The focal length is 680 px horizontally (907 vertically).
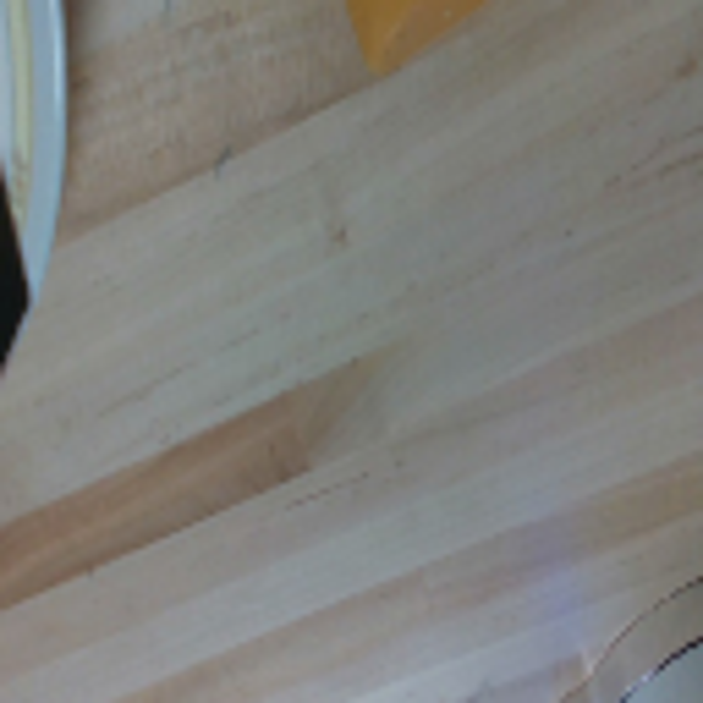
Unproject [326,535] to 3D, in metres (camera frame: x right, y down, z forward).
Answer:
(-0.011, 0.059, 0.288)

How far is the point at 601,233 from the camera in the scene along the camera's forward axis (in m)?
0.220

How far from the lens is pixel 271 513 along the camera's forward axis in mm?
275

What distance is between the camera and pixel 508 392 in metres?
0.254

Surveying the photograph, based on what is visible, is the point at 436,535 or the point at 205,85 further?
the point at 436,535

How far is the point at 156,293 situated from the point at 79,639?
0.510 feet

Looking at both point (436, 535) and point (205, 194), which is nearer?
point (205, 194)

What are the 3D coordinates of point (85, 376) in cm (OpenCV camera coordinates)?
(-8.8, 0.7, 22.5)

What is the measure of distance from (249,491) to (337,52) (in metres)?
0.138

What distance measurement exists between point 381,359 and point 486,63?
0.085 m

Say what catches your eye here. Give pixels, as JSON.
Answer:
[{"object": "bread", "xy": [414, 24]}]

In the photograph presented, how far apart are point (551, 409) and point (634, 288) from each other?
47 millimetres

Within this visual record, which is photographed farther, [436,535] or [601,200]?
[436,535]

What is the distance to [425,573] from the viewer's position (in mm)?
313

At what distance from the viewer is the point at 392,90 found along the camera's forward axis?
0.608 ft

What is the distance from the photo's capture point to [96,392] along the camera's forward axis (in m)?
0.229

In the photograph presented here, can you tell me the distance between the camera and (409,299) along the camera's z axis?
22.4 centimetres

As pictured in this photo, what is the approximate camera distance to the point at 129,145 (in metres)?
0.184
